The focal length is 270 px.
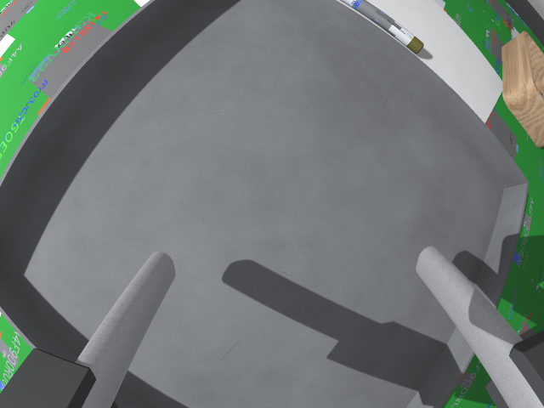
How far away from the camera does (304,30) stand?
0.525 ft

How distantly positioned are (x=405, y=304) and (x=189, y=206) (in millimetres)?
141

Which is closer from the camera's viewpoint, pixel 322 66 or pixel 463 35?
pixel 322 66

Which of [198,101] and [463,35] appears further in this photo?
[463,35]

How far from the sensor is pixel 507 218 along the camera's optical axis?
0.511ft

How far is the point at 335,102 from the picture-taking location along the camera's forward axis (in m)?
0.155

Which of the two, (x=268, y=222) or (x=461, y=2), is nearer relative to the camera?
(x=268, y=222)

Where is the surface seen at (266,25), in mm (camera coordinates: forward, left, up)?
(156, 4, 123)

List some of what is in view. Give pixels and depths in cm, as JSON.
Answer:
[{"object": "marker", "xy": [387, 24], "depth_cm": 16.7}, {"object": "tray", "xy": [258, 208], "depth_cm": 13.9}]

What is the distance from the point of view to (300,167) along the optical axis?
145 mm

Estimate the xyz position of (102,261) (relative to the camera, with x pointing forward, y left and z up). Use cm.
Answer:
(12.2, 9.2, -3.1)

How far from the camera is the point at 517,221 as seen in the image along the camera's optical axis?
144mm

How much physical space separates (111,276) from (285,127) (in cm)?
12.7

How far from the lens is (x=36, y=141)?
0.348 feet

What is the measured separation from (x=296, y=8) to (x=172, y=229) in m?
0.173

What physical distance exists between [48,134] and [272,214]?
140mm

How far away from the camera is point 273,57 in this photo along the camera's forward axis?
0.153 metres

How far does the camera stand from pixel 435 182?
159 mm
